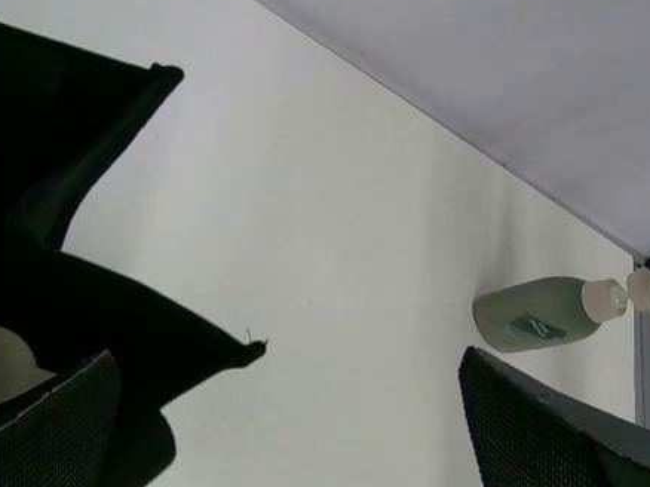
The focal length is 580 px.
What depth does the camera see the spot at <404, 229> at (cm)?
about 71.1 cm
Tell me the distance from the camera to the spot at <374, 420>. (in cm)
about 60.3 cm
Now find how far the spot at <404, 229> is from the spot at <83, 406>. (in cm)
about 61.2 cm
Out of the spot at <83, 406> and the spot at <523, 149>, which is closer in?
the spot at <83, 406>
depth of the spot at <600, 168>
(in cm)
about 85.8 cm
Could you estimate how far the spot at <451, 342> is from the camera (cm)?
about 70.1 cm
